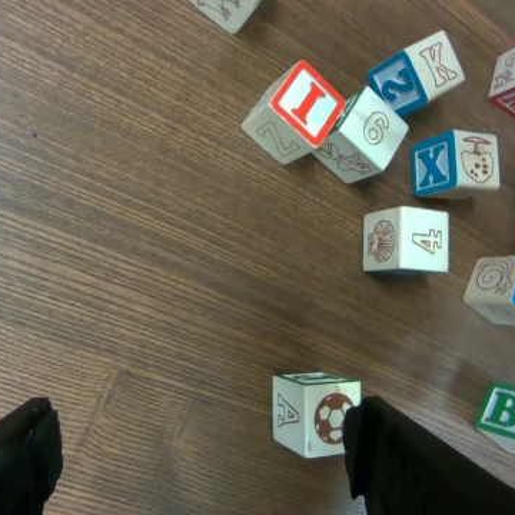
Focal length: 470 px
Horizontally, the gripper falls on this side of the blue-marked cube at (512, 288) in the photo: left
Since the white cube at (406, 231) won't move, the blue-marked cube at (512, 288) must go to the left in the image to meet it.
